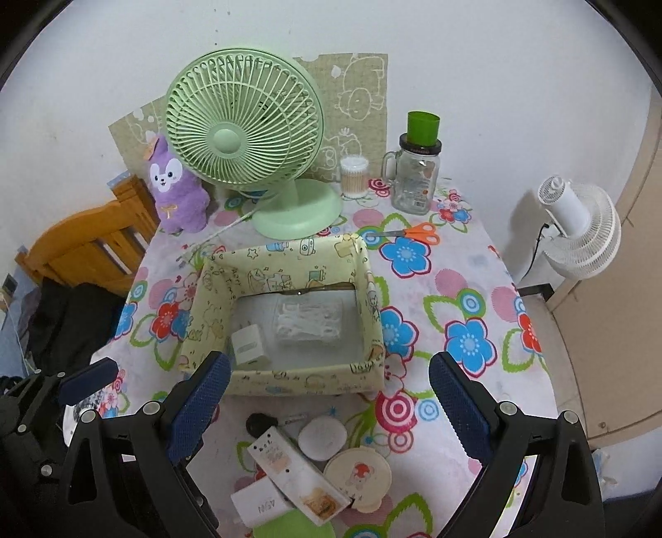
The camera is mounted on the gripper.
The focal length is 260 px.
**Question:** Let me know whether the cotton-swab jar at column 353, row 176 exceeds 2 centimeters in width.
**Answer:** yes

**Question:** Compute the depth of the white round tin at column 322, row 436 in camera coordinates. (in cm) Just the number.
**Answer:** 23.8

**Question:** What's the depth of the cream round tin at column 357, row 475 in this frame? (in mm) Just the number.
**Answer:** 215

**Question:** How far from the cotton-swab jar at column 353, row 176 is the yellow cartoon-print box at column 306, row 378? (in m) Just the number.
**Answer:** 0.379

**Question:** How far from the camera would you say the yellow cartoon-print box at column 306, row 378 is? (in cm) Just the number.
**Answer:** 20.4

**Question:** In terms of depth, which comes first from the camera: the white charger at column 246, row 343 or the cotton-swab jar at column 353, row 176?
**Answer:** white charger

